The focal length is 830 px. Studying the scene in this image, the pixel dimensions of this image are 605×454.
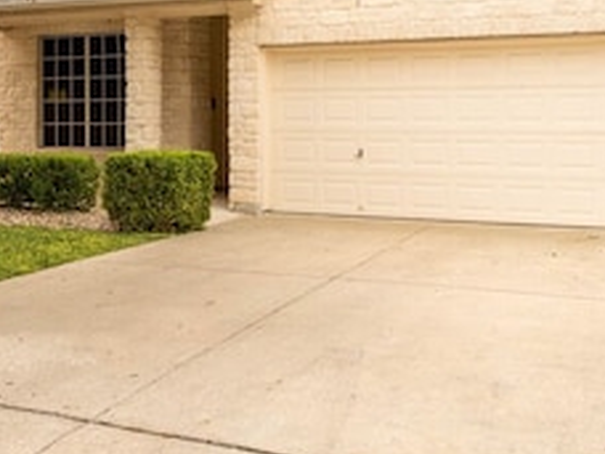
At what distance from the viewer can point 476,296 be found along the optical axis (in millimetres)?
6731

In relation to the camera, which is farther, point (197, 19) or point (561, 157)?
point (197, 19)

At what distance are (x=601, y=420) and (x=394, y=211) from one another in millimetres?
7145

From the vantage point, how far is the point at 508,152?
1048 cm

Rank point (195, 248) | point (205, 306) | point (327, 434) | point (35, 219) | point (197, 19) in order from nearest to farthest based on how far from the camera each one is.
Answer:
point (327, 434) < point (205, 306) < point (195, 248) < point (35, 219) < point (197, 19)

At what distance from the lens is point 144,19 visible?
12212 millimetres

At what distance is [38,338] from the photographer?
219 inches

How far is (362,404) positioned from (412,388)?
0.37 meters

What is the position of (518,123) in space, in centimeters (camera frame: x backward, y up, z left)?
(-1040, 134, -275)

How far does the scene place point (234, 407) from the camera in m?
4.32

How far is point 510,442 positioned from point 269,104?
27.5 ft

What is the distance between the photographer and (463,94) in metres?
10.6

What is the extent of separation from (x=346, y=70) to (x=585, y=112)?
3198mm

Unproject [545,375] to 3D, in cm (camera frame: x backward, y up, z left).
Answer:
(-484, -82, -138)

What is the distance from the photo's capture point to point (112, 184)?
400 inches

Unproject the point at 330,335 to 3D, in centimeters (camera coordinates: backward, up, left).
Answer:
(-560, -69, -18)

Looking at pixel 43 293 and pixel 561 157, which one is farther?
pixel 561 157

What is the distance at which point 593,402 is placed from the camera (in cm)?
442

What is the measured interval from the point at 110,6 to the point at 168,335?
25.5 feet

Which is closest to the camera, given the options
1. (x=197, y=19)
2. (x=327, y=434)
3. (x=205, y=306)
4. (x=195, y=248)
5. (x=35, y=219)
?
(x=327, y=434)

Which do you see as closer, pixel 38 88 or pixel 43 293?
pixel 43 293

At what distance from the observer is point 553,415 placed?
425cm

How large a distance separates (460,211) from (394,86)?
1.87 m
